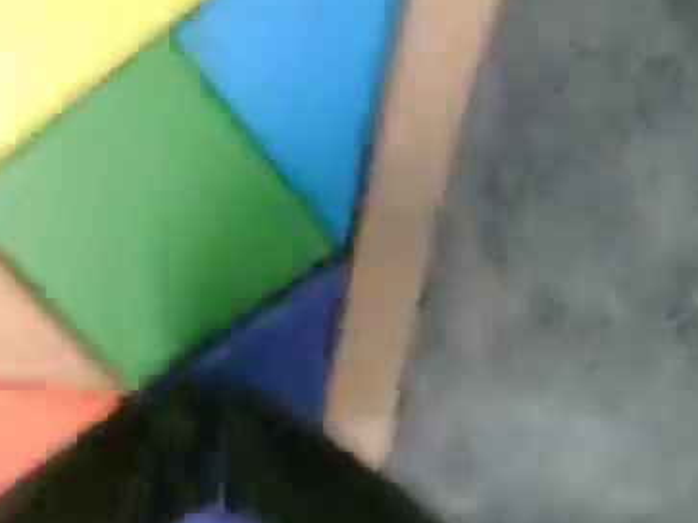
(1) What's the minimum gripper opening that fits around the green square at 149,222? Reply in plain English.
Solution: About 3.4cm across.
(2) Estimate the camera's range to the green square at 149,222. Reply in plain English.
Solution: It's 10.7cm away.
